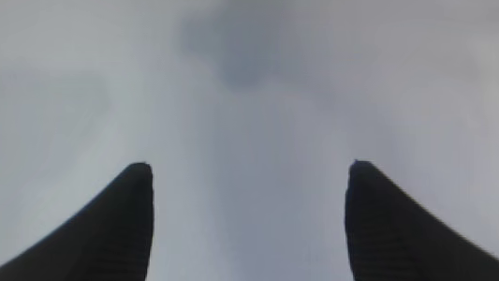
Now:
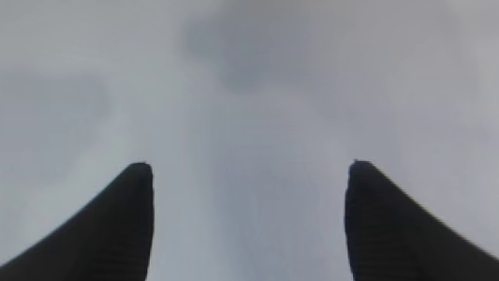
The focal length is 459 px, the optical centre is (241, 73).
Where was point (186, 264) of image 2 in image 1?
[185, 260]
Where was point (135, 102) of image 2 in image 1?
[133, 97]
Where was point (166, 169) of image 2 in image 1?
[165, 169]
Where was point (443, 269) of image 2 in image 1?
on the gripper
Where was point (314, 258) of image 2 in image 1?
[313, 254]
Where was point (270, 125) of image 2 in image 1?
[269, 121]
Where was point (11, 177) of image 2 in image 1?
[9, 173]
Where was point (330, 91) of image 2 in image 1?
[330, 86]
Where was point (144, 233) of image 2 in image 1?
on the gripper
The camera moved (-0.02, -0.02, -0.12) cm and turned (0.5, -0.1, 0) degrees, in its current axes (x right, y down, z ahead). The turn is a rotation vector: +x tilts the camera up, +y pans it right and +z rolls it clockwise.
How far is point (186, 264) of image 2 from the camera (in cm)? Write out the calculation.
Match in image 1: (185, 260)
Lens distortion: small
With the camera's turn undone = (185, 260) rotated by (-0.5, 0.1, 0) degrees = (186, 265)
Disparity in y = 265 - 264 = 1 px, too small to triangulate
Depth by eye ~ 23.4 cm
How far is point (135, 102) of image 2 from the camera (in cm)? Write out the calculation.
Match in image 1: (133, 97)
Lens distortion: small
With the camera's turn undone = (133, 97) rotated by (-0.5, 0.1, 0) degrees = (134, 101)
Disparity in x = 134 - 135 = -1 px, too small to triangulate
Depth by eye ~ 23.8 cm
